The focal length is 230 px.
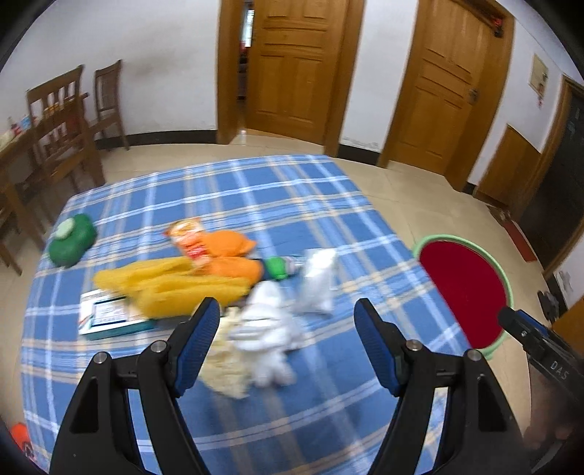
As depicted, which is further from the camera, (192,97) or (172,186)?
(192,97)

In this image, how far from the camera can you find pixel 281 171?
0.374 meters

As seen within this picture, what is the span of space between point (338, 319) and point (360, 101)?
1615 mm

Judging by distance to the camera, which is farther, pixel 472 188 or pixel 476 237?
pixel 472 188

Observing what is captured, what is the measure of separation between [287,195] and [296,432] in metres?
0.295

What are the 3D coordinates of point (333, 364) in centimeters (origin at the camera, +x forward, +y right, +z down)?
(17.2, 3.9, 10.6)

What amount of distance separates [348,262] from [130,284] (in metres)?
0.219

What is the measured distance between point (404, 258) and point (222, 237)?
8.72 inches

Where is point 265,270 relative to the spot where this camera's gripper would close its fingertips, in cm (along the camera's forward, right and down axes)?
(8.2, -2.2, -0.8)

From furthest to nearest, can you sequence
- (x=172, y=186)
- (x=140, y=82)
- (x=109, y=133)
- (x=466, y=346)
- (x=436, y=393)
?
(x=109, y=133) → (x=140, y=82) → (x=172, y=186) → (x=466, y=346) → (x=436, y=393)

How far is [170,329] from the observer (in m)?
0.176

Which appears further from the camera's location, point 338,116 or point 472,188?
point 472,188

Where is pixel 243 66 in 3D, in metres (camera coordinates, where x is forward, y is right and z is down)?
(1.615, -0.434, -1.654)

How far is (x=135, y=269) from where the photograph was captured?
142 millimetres

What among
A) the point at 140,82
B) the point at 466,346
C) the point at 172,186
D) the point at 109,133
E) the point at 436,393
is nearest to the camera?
the point at 436,393

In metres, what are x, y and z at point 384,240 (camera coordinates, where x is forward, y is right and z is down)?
(0.282, 0.128, -0.001)

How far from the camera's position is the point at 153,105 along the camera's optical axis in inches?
54.64

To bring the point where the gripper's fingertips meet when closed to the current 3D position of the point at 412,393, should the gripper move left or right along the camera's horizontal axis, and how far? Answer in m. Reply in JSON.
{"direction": "right", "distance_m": 0.037}

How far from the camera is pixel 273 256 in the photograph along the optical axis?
24.8 cm

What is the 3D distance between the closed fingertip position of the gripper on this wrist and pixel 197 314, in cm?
5.6

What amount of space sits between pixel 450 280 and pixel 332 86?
1625mm

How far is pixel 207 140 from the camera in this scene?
1659 millimetres

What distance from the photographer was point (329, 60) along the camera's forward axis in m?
1.258

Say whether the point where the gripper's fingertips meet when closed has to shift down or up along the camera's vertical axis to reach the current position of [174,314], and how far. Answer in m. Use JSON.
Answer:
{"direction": "down", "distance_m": 0.019}

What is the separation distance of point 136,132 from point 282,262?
7.249 feet

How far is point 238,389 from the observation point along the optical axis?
0.128 metres

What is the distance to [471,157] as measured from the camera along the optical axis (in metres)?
1.424
